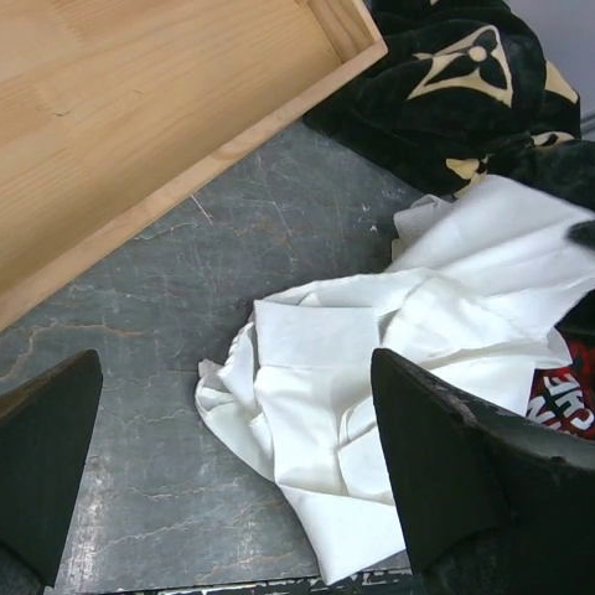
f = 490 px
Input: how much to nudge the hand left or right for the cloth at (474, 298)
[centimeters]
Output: Close to 21.0 centimeters right.
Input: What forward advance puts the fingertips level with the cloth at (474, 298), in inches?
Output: Estimated 7.4 inches.
